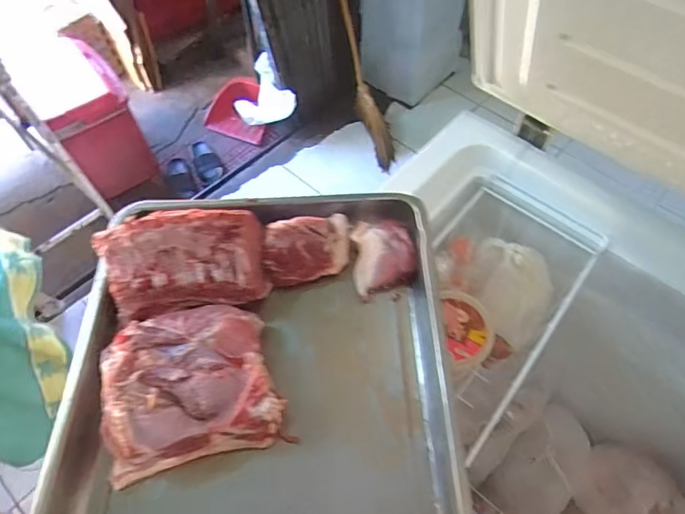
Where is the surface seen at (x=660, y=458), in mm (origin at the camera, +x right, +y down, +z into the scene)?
(619, 393, 837)

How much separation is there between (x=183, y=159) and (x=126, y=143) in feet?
0.76

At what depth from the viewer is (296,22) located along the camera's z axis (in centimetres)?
154.6

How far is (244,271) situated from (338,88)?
1426 mm

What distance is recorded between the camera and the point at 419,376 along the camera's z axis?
1.673 feet

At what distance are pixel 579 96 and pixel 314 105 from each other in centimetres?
139.7

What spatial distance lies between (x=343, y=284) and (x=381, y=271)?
0.05m

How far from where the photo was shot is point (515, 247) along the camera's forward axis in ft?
2.11

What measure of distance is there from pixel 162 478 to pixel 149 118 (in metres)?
1.83

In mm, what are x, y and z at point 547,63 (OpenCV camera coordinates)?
(230, -217, 493)

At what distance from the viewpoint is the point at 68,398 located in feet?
1.56

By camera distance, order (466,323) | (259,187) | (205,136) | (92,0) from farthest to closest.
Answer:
(92,0), (205,136), (259,187), (466,323)

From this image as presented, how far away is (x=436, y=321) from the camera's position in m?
0.50

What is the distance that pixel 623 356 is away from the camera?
2.426 feet

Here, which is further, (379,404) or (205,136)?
(205,136)

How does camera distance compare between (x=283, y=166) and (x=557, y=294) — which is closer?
(x=557, y=294)

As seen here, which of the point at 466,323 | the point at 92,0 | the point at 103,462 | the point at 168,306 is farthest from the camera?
the point at 92,0

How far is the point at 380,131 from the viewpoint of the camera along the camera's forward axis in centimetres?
171.7

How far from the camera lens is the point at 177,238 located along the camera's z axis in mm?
529

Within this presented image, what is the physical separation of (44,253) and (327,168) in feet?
3.02

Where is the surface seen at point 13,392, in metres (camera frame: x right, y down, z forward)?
(-0.588, 0.244, 0.875)

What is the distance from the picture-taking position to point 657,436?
0.81 meters

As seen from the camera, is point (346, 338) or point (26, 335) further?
point (26, 335)
